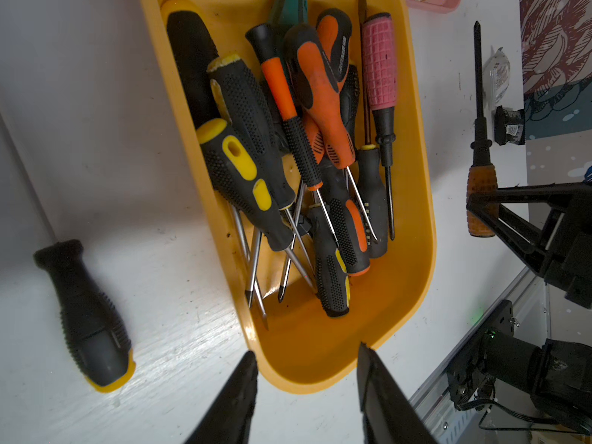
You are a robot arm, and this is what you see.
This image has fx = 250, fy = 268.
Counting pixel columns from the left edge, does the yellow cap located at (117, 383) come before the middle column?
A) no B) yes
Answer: B) yes
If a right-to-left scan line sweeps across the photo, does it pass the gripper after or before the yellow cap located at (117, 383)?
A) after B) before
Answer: B) before
